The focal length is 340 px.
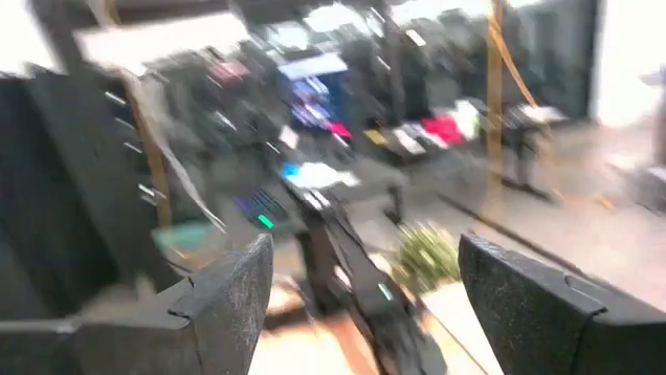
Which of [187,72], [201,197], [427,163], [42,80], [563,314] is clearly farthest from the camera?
[427,163]

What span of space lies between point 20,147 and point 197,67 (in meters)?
1.641

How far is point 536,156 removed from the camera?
12.860ft

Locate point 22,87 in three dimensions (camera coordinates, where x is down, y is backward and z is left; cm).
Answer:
(-65.4, -223.3, 203.2)

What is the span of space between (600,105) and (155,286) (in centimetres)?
564.1

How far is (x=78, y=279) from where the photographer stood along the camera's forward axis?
8.237 feet

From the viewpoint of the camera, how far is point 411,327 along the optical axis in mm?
432

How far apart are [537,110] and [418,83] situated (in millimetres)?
1550

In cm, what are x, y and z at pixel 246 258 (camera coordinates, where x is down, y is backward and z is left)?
(1.8, -8.6, 2.2)

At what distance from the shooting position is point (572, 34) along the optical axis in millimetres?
4321

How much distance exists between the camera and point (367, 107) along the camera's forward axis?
156.09 inches

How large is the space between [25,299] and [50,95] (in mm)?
1298

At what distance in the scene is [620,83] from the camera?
4.139 m

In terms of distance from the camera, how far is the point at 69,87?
2.452 m

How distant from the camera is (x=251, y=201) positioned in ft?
5.244

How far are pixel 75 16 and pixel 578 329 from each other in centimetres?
395.1

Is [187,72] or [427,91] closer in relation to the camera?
[187,72]

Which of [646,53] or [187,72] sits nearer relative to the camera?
[187,72]

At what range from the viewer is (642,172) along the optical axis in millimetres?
2897

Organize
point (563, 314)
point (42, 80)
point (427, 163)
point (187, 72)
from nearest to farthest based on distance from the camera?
point (563, 314)
point (42, 80)
point (187, 72)
point (427, 163)

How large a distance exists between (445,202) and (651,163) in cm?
202.0

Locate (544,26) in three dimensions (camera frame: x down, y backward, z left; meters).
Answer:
(-2.046, -4.212, -2.685)

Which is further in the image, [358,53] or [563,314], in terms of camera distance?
[358,53]
